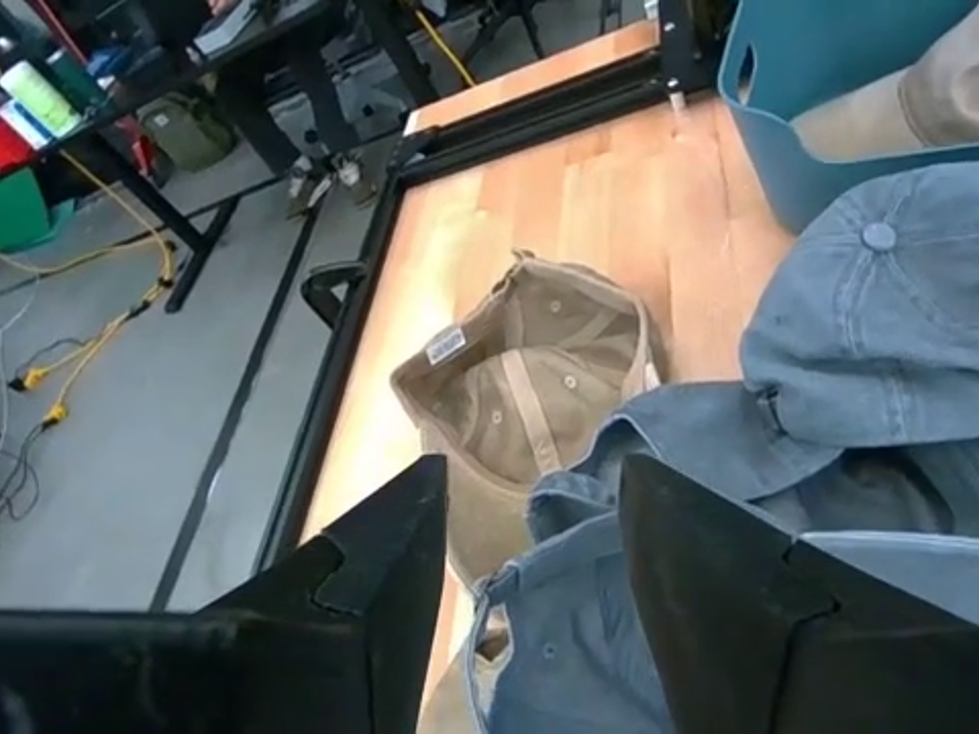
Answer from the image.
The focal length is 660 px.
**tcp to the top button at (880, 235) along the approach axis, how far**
Approx. 9.9 inches

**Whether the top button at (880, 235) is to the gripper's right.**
Yes

